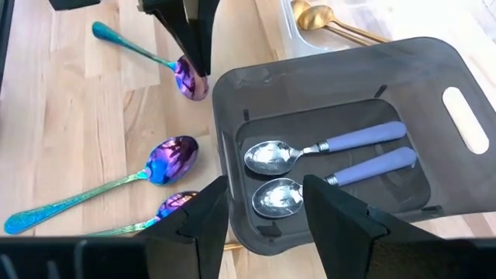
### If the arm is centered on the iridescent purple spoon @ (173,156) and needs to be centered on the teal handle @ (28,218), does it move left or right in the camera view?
Left

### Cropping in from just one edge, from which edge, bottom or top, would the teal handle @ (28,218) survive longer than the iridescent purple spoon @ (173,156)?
Top

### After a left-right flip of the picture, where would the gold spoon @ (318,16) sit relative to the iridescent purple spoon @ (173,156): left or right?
Left

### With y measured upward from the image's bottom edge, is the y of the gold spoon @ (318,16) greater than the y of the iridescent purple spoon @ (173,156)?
Yes

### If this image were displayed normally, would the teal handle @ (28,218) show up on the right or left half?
Left

